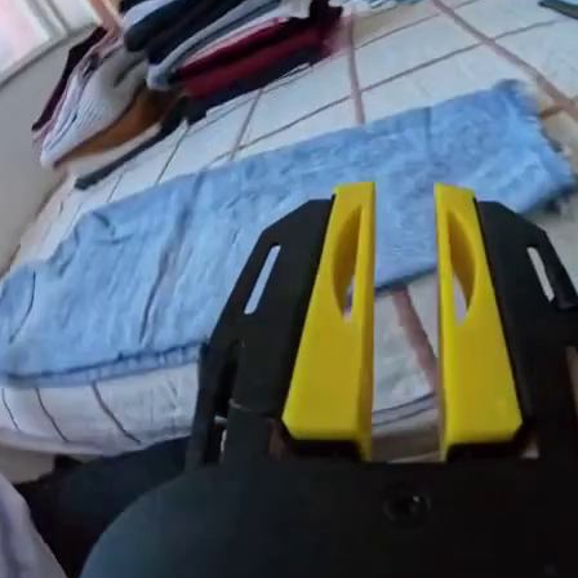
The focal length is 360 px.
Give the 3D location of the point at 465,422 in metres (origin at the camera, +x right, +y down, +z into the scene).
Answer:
(0.031, 0.026, 0.059)

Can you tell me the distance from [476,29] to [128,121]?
79.0cm

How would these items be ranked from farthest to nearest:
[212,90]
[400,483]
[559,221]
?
[212,90] → [559,221] → [400,483]

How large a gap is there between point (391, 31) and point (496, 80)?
1.156 feet

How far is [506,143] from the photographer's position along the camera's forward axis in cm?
24.3

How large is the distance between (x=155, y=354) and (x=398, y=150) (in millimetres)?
326

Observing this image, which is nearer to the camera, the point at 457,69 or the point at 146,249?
the point at 457,69

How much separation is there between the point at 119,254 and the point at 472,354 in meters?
0.562

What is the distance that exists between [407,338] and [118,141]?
89.1 centimetres

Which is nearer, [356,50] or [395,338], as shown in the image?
[395,338]

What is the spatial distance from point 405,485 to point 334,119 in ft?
1.528

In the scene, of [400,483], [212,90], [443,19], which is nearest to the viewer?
[400,483]

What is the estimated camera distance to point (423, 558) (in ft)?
0.137

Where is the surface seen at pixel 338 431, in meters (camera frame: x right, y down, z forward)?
(0.008, 0.027, 0.066)

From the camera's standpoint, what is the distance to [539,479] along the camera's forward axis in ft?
0.140

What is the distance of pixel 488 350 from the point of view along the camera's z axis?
0.216 ft

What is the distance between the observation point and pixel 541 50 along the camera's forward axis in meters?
0.292

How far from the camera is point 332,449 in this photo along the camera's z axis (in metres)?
0.067

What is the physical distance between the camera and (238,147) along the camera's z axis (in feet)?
1.787

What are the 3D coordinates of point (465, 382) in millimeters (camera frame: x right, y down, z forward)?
(33, 19, 64)

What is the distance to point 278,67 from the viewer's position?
2.105 ft

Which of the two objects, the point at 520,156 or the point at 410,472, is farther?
the point at 520,156

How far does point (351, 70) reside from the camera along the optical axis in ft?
1.687
